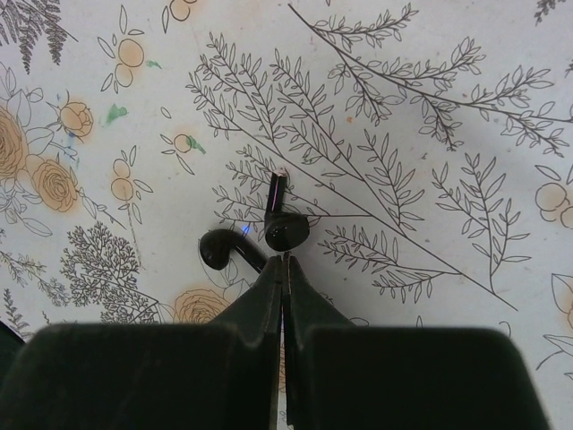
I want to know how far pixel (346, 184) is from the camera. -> 13.6 cm
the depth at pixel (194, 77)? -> 14.2 cm
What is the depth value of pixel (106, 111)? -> 15.9 cm
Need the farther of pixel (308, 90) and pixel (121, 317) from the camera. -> pixel (121, 317)
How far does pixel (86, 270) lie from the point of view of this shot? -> 19.0 cm
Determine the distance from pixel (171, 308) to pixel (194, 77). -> 11.2 cm
